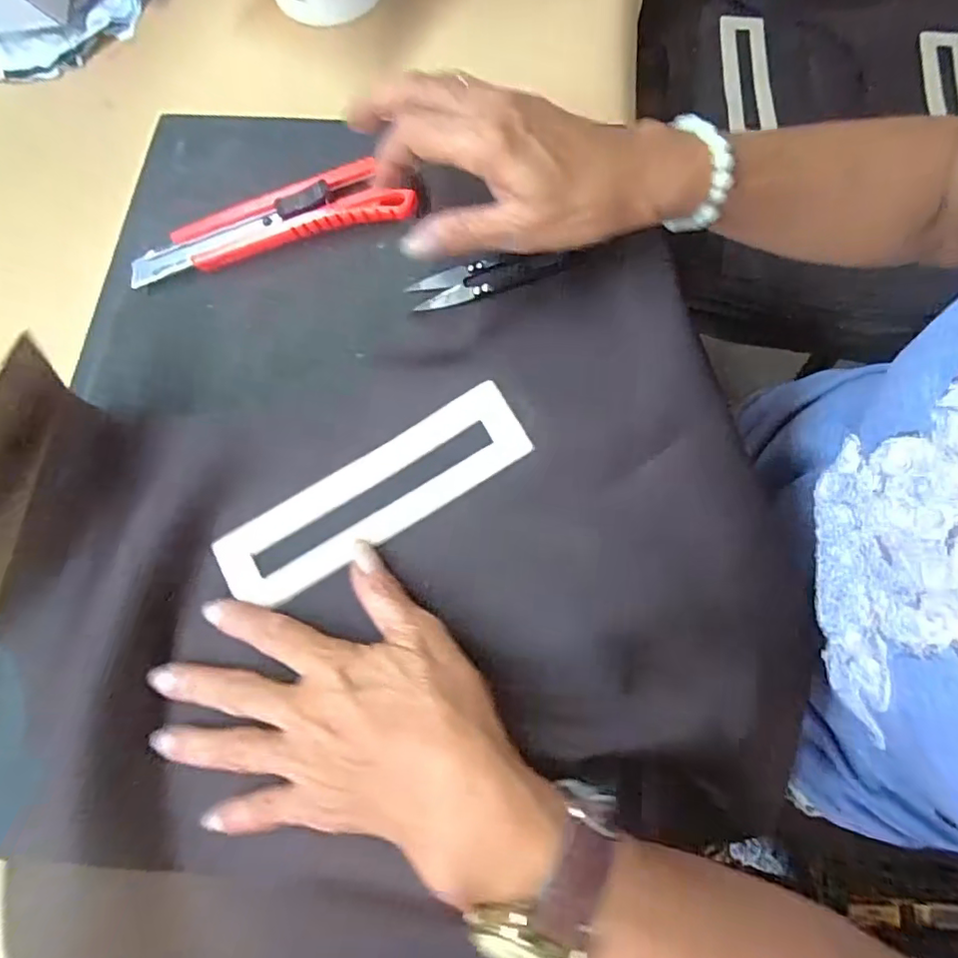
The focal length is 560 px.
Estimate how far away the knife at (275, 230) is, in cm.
31.2
